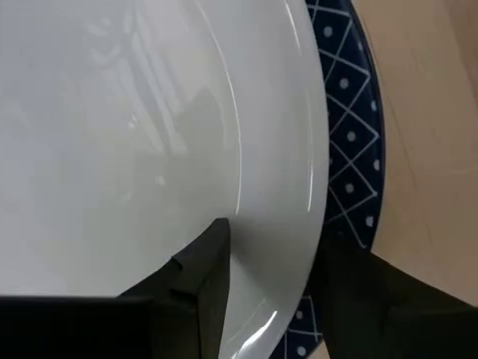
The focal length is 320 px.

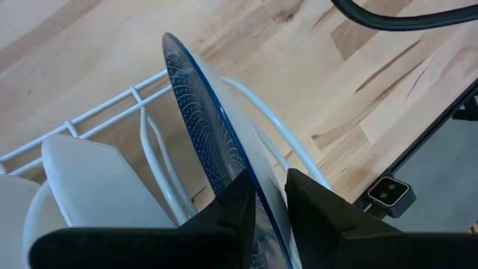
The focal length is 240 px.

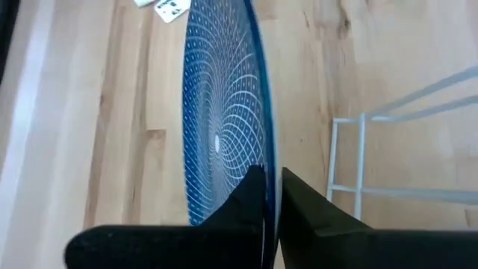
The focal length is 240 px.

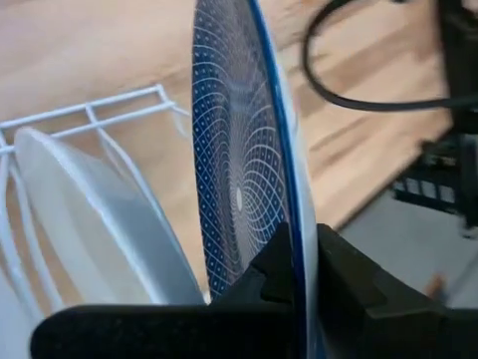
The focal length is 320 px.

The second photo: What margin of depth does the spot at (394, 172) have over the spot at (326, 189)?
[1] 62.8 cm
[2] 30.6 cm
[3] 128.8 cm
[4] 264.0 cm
2
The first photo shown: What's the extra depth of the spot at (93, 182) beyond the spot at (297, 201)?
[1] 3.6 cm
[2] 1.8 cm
1
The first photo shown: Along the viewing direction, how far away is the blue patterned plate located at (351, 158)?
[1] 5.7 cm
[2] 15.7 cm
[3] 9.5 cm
3
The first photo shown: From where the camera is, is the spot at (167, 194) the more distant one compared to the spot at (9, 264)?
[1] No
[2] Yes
1
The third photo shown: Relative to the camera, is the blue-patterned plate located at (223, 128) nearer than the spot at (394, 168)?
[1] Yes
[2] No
1
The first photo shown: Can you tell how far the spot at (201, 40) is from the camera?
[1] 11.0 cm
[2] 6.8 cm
1
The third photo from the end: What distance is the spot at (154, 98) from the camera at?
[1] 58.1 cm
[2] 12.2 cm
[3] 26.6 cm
3
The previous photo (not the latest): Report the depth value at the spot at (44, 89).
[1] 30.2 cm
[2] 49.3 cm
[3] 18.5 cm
1
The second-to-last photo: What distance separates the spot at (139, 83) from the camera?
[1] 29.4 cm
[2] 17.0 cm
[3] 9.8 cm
1
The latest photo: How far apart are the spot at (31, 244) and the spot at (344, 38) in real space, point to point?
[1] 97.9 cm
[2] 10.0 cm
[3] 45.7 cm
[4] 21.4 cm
3
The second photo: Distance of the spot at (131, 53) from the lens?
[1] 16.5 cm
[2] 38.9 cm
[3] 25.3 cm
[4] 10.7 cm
3
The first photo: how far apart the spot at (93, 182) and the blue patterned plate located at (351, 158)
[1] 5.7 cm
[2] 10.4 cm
2
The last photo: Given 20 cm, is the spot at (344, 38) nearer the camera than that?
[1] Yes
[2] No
2
